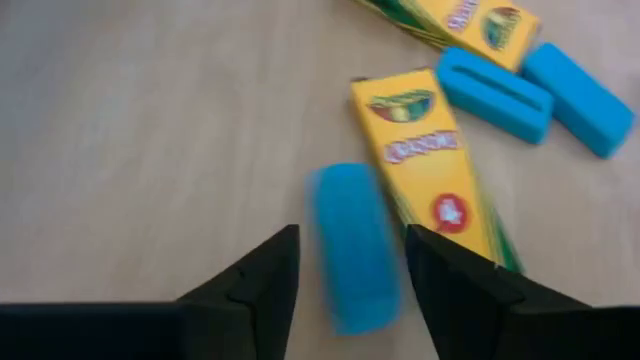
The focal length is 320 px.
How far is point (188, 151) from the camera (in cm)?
12.9
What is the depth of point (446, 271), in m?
0.078
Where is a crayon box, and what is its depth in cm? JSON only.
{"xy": [434, 180], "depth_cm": 12.2}
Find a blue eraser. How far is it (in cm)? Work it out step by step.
Pixel: (349, 249)
Opposite edges: (342, 163), (371, 331)
Size in pixels = sqrt((371 - 342)**2 + (331 - 163)**2) = 170 px
Real size ~ 6.0 cm
Distance from the camera = focal length * real size / size in pixels = 320 * 6.0 / 170 = 11.3 cm
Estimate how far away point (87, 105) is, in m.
0.132
